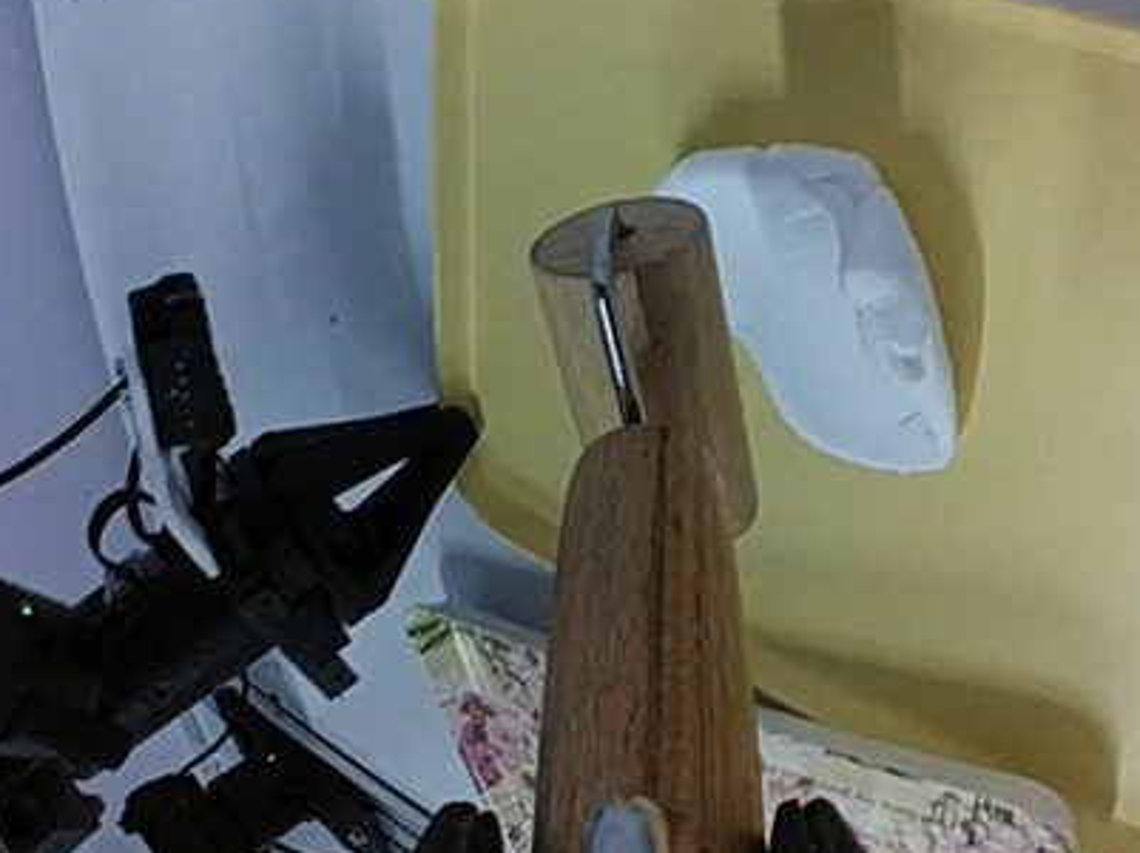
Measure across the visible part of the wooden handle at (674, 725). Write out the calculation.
True size: about 2.2 cm
Opposite edges: (544, 725), (754, 725)
Apparent size = 754 - 544 = 210 px
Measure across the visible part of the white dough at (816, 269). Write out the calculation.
True size: about 9.2 cm
Opposite edges: (753, 149), (923, 470)
Apparent size = sqrt((923 - 753)^2 + (470 - 149)^2) = 363 px
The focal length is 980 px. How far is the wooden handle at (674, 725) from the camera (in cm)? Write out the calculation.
Depth = focal length * true size / apparent size = 980 * 2.2 / 210 = 10.3 cm
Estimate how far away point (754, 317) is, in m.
0.242
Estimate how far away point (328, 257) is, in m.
0.407
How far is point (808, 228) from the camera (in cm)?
21.8
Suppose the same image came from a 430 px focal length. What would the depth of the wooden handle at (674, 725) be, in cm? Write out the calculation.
Depth = focal length * true size / apparent size = 430 * 2.2 / 210 = 4.5 cm
